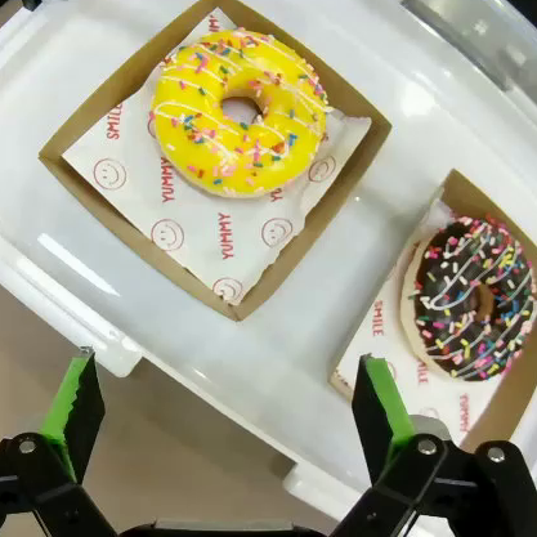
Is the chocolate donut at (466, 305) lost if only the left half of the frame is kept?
yes
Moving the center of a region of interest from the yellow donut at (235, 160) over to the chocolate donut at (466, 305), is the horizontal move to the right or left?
right
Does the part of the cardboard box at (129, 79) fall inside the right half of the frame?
no
